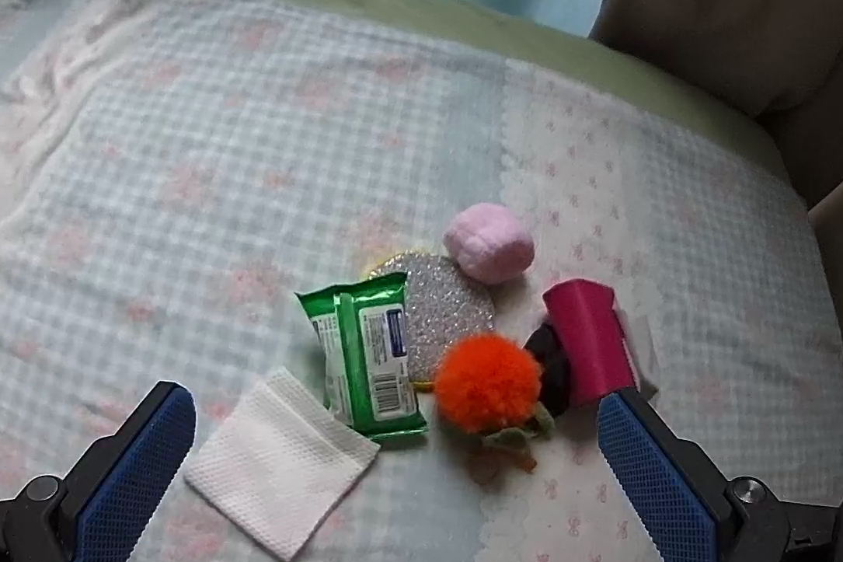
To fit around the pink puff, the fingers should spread 6 centimeters.
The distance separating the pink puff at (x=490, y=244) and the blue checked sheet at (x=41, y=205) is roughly 40 centimeters.
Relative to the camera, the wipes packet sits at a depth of 32 centimeters.
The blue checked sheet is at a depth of 35 centimeters.
